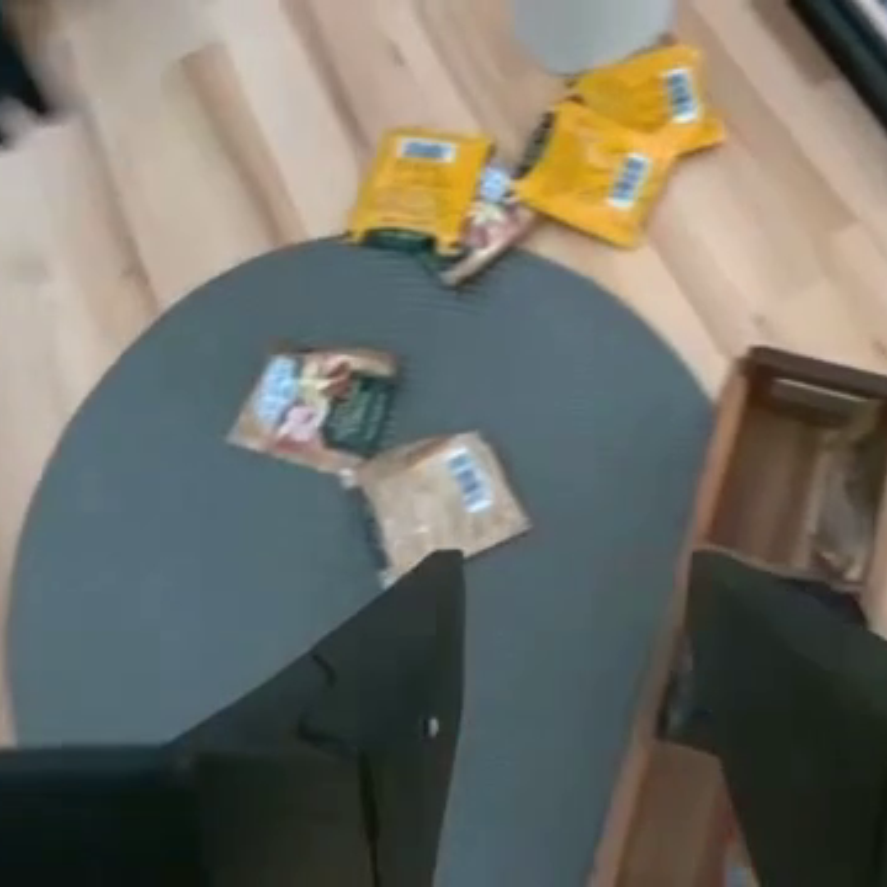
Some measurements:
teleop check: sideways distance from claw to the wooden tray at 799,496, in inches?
Right 4.7 inches.
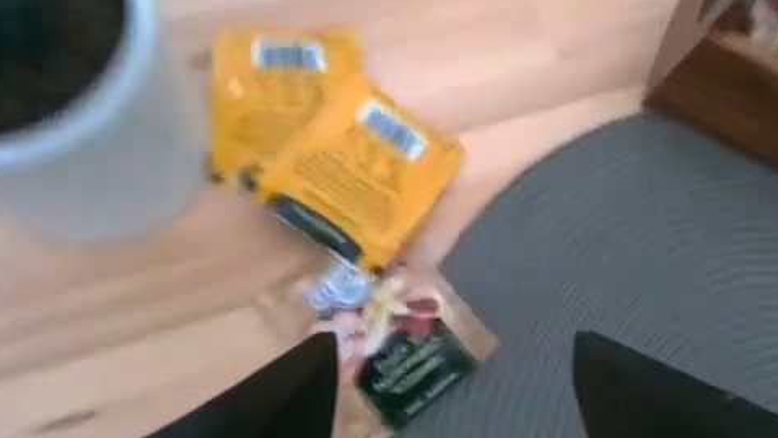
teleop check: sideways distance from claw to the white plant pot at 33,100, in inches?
Left 4.8 inches.
